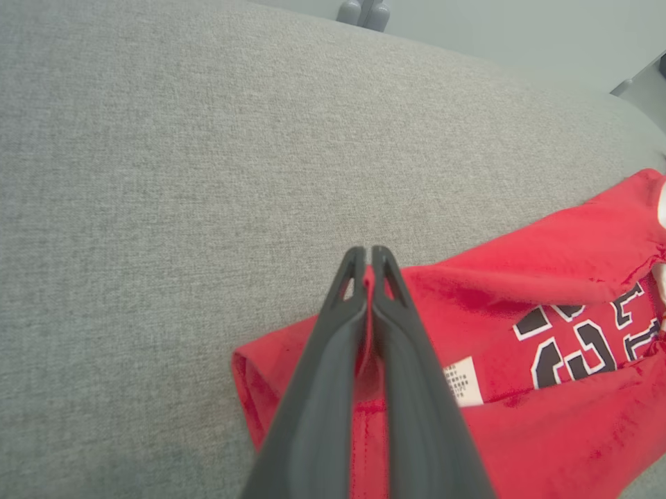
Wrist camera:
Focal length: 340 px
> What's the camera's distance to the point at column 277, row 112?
19.8 cm from the camera.
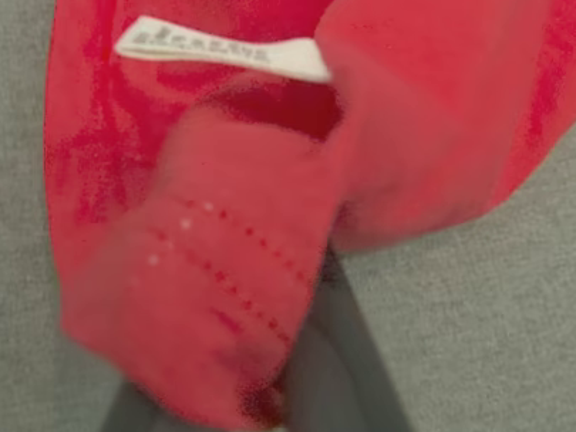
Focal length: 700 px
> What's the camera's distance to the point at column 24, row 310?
16.5 cm from the camera.
